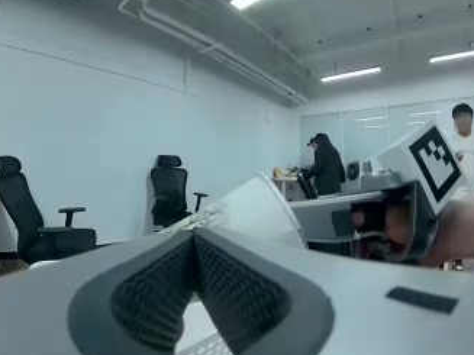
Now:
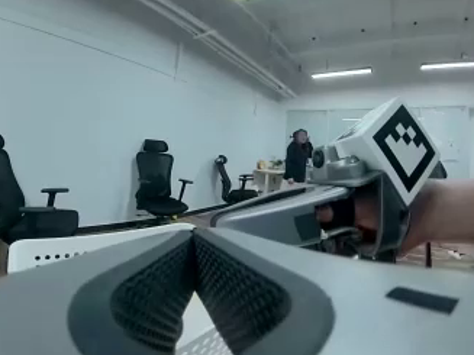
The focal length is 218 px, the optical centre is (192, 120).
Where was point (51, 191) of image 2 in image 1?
[68, 211]
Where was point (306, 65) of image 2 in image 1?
[315, 69]
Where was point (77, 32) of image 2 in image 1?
[86, 55]
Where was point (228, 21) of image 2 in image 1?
[232, 32]
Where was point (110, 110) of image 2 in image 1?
[122, 129]
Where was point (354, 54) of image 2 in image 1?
[361, 54]
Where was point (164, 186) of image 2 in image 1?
[180, 200]
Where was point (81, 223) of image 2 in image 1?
[99, 241]
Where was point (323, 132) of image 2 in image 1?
[339, 135]
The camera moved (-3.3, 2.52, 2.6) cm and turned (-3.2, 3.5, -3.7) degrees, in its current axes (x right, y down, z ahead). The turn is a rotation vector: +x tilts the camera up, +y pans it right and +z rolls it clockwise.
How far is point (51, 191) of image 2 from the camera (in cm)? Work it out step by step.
Same point in image 1: (68, 211)
Lens distortion: too large to triangulate
Estimated depth ≈ 165.4 cm
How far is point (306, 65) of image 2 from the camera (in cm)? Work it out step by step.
Same point in image 1: (315, 69)
Lens distortion: too large to triangulate
Estimated depth ≈ 518.4 cm
